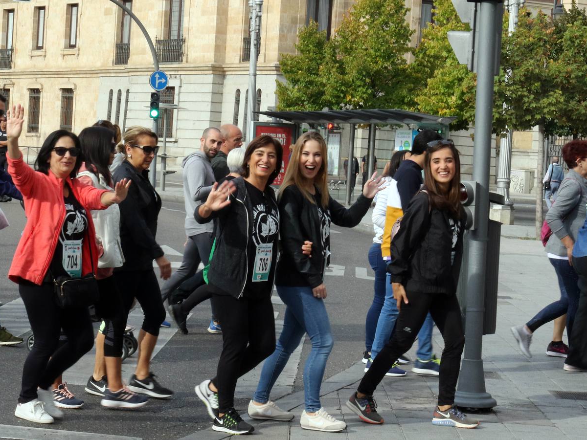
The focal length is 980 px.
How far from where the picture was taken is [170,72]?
142 feet

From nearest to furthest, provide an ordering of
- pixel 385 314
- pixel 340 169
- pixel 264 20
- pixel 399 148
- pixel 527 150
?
1. pixel 385 314
2. pixel 399 148
3. pixel 340 169
4. pixel 264 20
5. pixel 527 150

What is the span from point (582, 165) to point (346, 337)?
100 inches

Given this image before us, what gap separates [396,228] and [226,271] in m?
1.11

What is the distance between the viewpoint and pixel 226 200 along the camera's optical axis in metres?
5.17

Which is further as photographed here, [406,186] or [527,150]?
[527,150]

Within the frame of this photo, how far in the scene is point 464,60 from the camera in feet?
21.1

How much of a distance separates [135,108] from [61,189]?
40.3 meters

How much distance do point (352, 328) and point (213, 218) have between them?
417 centimetres

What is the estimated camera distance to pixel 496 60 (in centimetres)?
622

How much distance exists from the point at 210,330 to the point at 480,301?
3.05 meters

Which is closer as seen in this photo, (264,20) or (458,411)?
(458,411)

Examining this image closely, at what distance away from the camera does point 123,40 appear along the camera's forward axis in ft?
153

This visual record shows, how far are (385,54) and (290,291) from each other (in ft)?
102

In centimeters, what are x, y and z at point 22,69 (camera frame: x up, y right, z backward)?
(787, -1417, -5100)

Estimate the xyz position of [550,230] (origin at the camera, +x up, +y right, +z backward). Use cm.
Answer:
(-8, 204, -782)

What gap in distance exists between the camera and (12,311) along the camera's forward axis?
874cm

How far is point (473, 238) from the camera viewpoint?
6.10 meters

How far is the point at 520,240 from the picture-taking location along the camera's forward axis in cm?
2016

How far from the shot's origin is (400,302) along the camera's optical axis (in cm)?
574

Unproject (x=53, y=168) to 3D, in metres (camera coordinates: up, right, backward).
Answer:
(0.29, -1.34, -5.44)

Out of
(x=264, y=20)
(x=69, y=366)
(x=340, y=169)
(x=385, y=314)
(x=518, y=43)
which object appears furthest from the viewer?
(x=264, y=20)

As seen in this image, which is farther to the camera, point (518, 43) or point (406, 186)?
point (518, 43)
